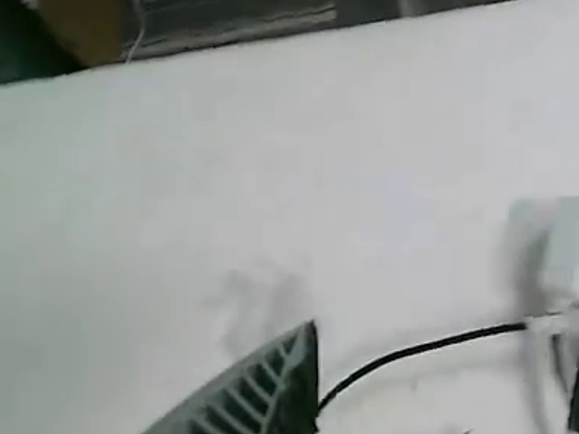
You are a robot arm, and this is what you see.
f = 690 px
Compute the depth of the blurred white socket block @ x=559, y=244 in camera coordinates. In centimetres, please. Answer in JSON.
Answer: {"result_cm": 30.6}
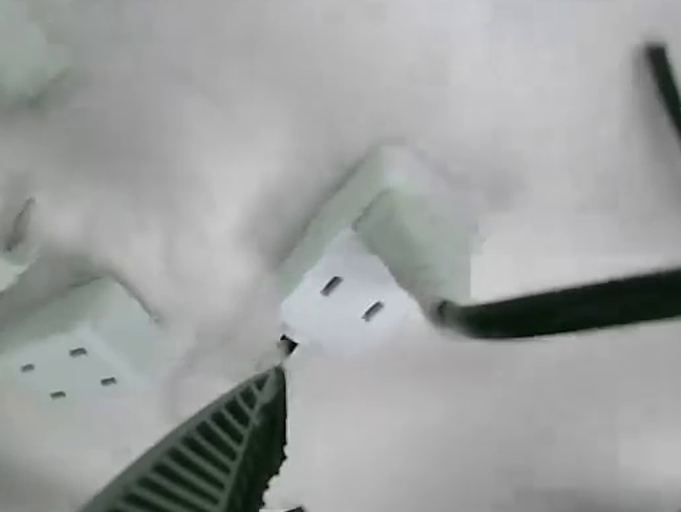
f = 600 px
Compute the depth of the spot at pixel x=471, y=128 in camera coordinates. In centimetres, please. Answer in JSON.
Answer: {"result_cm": 13.9}
